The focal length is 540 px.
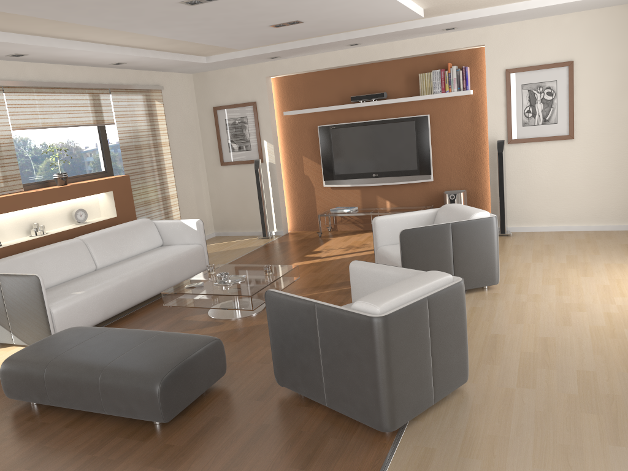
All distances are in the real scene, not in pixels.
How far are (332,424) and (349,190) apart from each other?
5259 mm

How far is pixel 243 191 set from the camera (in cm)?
832

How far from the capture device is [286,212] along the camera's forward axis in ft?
27.5

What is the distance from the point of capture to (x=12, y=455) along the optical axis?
2.94 metres

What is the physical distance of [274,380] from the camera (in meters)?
3.50

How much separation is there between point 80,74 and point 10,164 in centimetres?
145

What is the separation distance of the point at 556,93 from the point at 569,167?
878mm

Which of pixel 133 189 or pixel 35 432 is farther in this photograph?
pixel 133 189

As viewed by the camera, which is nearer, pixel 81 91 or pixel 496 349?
pixel 496 349

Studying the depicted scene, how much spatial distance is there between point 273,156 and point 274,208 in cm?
77

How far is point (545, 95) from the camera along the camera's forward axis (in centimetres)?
640

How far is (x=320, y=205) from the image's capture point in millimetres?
8135

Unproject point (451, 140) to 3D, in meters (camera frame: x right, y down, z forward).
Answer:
(1.82, -1.25, 7.18)

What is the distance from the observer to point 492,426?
2.75 meters

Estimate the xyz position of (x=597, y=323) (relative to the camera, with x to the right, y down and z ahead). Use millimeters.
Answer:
(2013, 625, 3860)

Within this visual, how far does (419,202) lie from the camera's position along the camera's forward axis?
754cm

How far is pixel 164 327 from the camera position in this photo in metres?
4.70

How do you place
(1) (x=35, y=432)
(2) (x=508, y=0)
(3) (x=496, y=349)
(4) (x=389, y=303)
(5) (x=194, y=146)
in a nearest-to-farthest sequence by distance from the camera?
(4) (x=389, y=303)
(1) (x=35, y=432)
(3) (x=496, y=349)
(2) (x=508, y=0)
(5) (x=194, y=146)

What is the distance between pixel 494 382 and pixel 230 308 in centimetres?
217

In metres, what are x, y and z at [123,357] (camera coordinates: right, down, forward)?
(-1.13, 0.73, 3.23)

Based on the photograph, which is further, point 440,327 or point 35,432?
point 35,432

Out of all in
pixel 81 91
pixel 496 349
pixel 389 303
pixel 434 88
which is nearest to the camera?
pixel 389 303

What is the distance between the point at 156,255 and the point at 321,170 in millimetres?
3048
